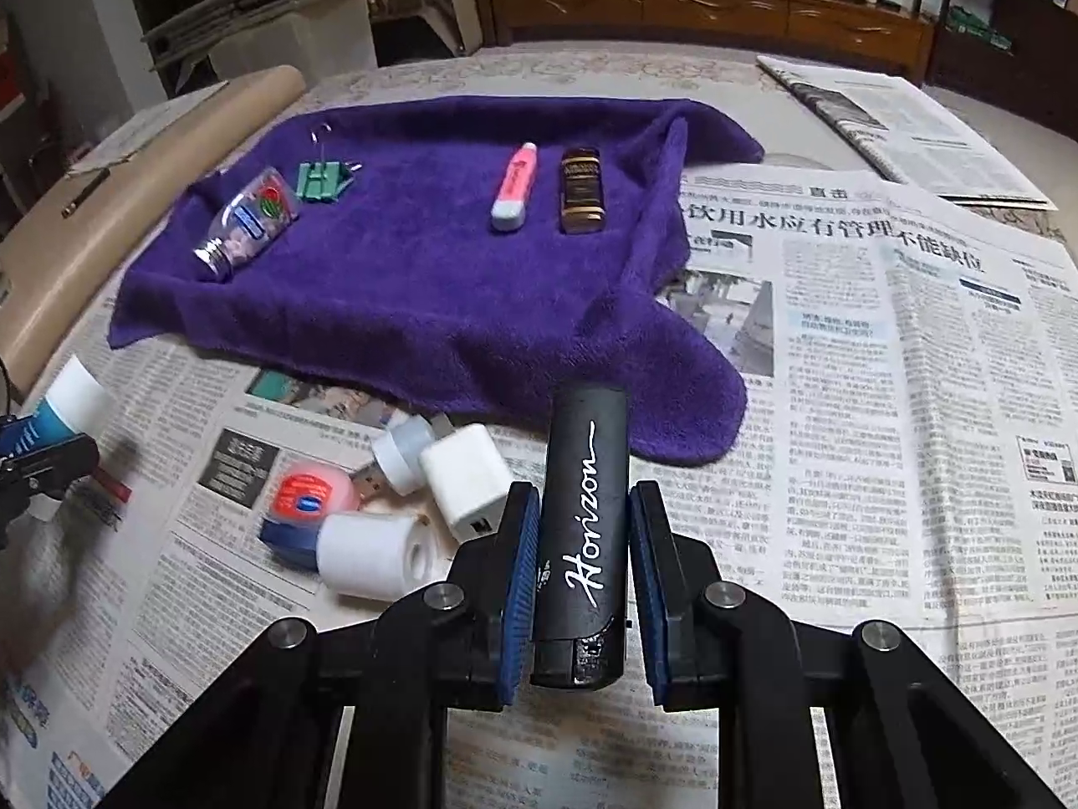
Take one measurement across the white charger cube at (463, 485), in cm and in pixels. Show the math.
Physical span ≈ 2.5 cm
Edge pixels: (434, 501), (506, 463)
Apparent span = sqrt((506 - 434)^2 + (501 - 463)^2) = 81 px
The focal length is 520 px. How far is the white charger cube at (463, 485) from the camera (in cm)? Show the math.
Depth = focal length * physical span / apparent span = 520 * 2.5 / 81 = 16.0 cm
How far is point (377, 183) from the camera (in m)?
0.309
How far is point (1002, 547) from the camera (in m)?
0.136
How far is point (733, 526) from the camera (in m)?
0.161
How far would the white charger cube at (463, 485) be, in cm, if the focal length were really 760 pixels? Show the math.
Depth = focal length * physical span / apparent span = 760 * 2.5 / 81 = 23.5 cm
